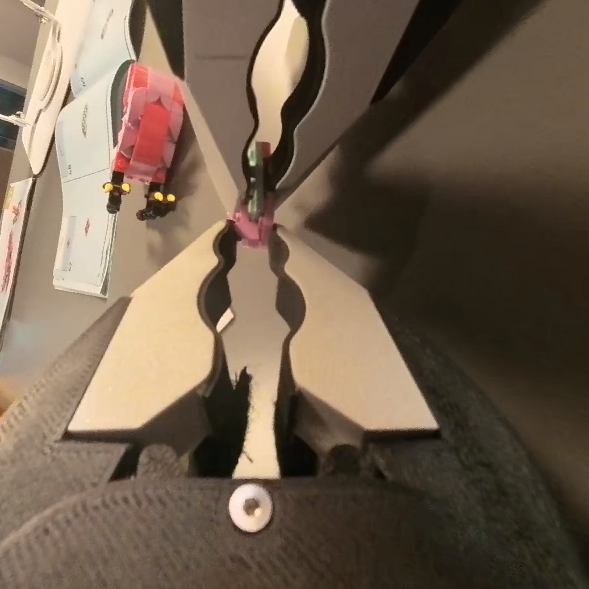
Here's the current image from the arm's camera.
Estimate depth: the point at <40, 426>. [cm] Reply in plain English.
The depth of the point at <40, 426> is 6.2 cm.
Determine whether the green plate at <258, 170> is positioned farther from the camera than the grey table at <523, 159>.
Yep.
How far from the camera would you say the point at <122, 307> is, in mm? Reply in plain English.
The point at <122, 307> lies at roughly 87 mm from the camera.
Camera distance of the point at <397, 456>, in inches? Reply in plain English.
The point at <397, 456> sits 2.6 in from the camera.
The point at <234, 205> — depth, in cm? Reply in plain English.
From the lens, the point at <234, 205> is about 13.8 cm away.
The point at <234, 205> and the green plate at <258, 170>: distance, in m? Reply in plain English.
The direct distance between the point at <234, 205> and the green plate at <258, 170> works out to 0.017 m.
